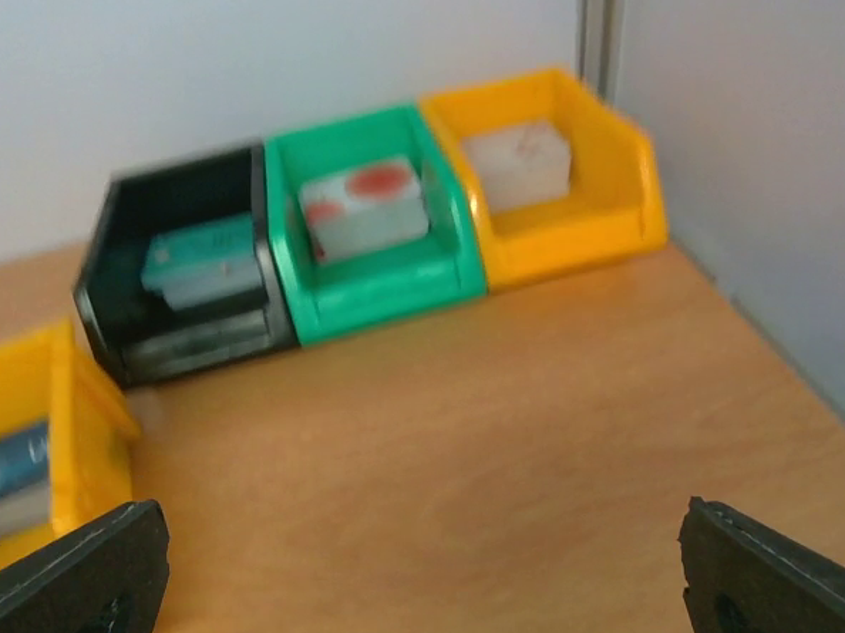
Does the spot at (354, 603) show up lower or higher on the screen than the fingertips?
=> lower
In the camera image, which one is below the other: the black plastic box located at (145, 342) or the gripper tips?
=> the gripper tips
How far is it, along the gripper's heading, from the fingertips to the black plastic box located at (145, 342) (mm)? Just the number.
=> 229
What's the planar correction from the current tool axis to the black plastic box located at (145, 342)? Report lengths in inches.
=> left by 6.6; down by 3.0
